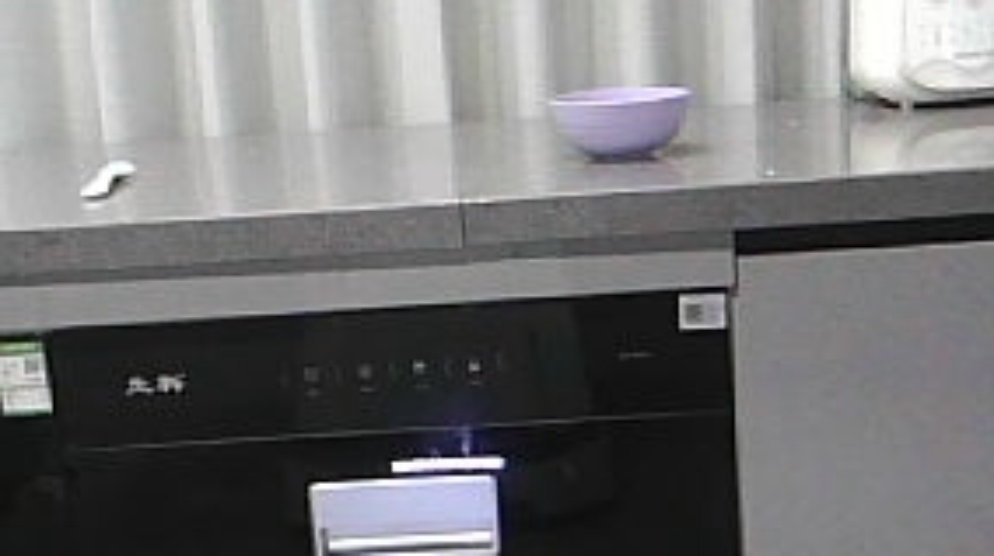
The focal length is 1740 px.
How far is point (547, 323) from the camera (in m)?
1.460
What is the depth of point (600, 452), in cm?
148.9
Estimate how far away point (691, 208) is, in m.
1.423
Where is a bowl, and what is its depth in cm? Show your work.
Position in the image: (617, 117)
Endpoints: (554, 125), (684, 125)
Size in pixels = 684 - 554 = 130 px
Real size ≈ 11.8 cm
Depth = focal length × real size / size in pixels = 1740 × 11.8 / 130 = 157.9 cm
